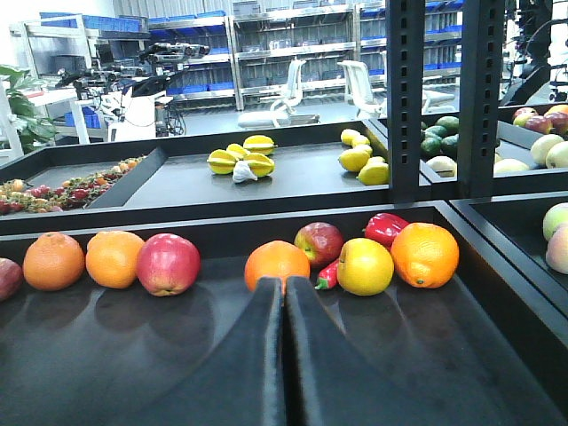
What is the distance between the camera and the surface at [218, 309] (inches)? 25.5 inches.
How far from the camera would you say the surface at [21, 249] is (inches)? 31.5 inches.
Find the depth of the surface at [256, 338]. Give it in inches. 3.3 inches.
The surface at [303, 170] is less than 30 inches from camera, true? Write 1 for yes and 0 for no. 0
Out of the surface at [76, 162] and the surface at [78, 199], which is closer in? The surface at [78, 199].
